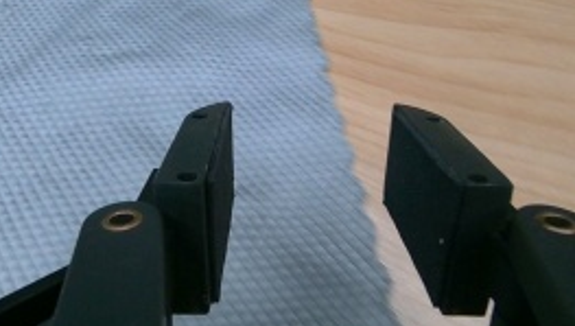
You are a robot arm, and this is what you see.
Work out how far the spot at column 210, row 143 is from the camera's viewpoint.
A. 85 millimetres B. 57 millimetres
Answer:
A
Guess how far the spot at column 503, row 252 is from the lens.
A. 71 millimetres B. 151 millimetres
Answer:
A
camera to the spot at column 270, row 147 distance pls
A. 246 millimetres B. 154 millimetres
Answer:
B
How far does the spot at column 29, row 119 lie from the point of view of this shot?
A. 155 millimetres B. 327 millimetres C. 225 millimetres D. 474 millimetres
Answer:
A
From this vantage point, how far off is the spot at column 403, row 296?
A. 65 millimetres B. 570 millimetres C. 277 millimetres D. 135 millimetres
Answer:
D
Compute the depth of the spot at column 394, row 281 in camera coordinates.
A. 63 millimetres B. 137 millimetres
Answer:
B
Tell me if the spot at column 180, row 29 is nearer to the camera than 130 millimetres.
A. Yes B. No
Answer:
B
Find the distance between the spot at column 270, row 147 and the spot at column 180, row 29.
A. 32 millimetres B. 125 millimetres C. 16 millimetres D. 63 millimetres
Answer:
D
